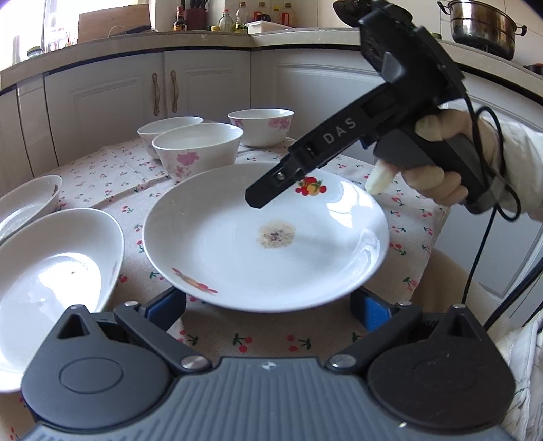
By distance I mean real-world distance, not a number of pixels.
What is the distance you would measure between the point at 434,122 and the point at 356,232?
10.4 centimetres

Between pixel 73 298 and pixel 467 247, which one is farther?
pixel 467 247

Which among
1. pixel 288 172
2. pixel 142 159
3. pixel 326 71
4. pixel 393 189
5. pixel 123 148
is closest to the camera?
pixel 288 172

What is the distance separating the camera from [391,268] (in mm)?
177

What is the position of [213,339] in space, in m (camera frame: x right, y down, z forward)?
(-0.032, 0.064, 0.133)

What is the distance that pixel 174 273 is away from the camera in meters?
0.137

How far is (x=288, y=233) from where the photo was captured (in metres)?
0.200

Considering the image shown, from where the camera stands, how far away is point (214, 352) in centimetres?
12.5

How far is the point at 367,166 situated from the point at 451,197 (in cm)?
19.6

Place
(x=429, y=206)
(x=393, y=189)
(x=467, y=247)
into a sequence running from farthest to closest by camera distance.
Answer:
(x=467, y=247) > (x=393, y=189) > (x=429, y=206)

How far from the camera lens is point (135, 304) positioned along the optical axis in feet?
0.306

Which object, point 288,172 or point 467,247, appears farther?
point 467,247

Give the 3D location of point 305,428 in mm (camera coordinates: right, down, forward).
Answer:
(7, 40, 38)

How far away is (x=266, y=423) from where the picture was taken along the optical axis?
0.040 m

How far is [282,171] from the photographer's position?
165 millimetres

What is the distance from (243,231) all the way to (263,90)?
2.884 feet

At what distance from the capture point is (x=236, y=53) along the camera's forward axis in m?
0.791

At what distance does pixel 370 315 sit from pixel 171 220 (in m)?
0.152

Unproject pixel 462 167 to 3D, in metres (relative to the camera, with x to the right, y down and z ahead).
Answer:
(0.151, -0.047, 0.151)

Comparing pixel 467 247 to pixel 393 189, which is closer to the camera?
pixel 393 189

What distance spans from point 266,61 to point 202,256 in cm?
91.2

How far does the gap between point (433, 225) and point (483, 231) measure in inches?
21.46

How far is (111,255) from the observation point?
0.535 feet
